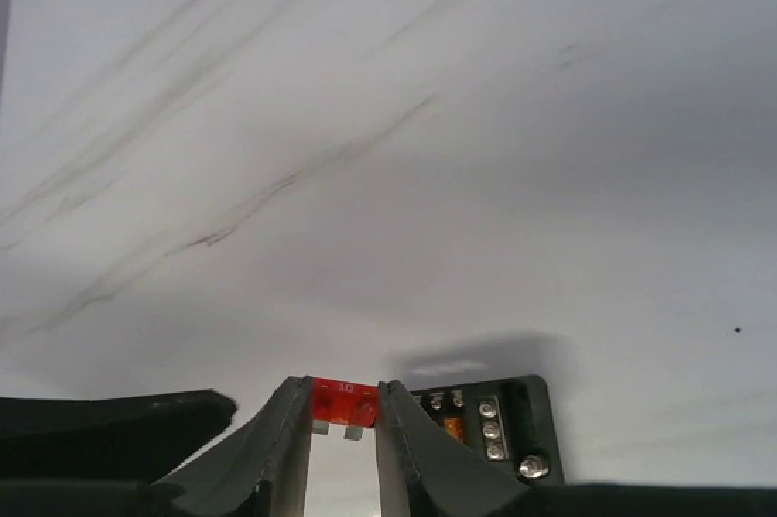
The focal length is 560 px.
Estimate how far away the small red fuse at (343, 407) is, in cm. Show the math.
Real span ≈ 1.1 cm
Edge pixels: (341, 423), (347, 381)
Span in pixels = √((347 - 341)² + (423 - 381)²) = 42 px
Distance from the camera = focal length × real span / span in pixels = 560 × 1.1 / 42 = 14.7 cm
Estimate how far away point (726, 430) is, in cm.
22.8
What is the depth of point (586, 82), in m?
0.261
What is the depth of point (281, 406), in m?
0.118
